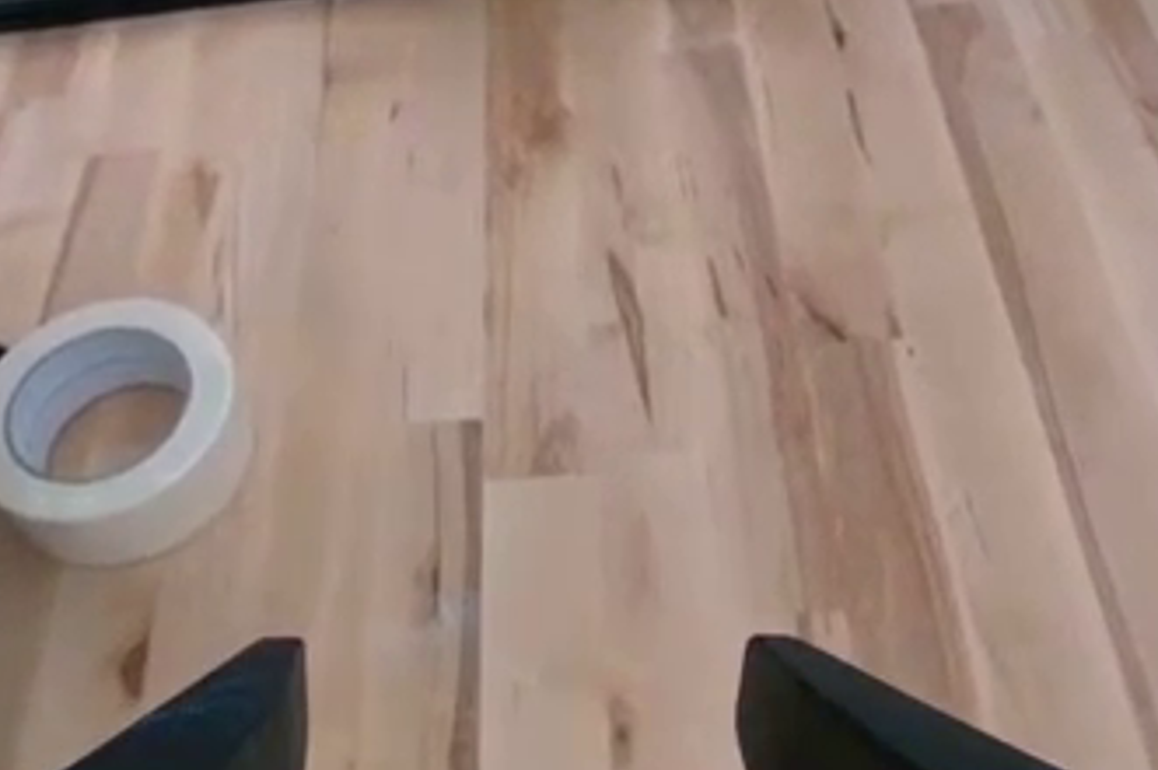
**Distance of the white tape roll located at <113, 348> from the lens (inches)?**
20 inches.

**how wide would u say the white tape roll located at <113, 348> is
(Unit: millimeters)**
My estimate is 111 millimeters.

